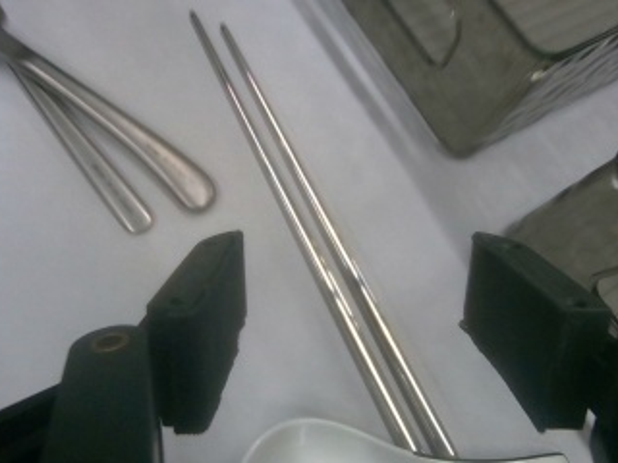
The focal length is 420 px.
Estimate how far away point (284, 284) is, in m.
0.185
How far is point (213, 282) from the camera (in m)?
0.078
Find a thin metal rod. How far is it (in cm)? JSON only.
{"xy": [396, 425], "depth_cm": 17.3}
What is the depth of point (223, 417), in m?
0.167
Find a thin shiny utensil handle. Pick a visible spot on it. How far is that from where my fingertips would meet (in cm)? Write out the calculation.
Where the fingertips would meet: at (351, 264), depth ≈ 11.2 cm
Thin shiny utensil handle: at (190, 184), depth ≈ 19.3 cm
Ahead = object depth - fingertip depth = 19.3 - 11.2 = 8.1 cm
Right of the fingertips ≈ -6.7 cm
Down from the fingertips ≈ -3.1 cm
Distance = √(ahead² + right² + down²) = √(8.1² + (-6.7)² + (-3.1)²) = 11.0 cm
